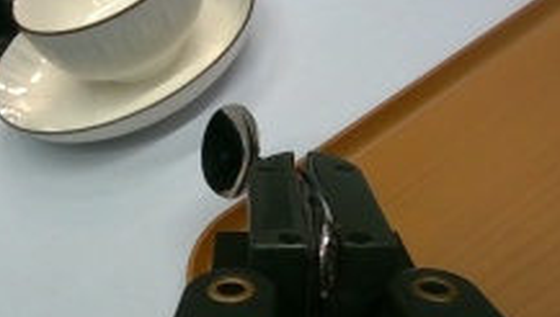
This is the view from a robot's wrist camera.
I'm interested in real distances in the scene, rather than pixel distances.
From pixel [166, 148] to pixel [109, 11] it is 0.12 metres.
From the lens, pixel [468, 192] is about 0.24 metres away.
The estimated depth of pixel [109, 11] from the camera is 0.37 metres.
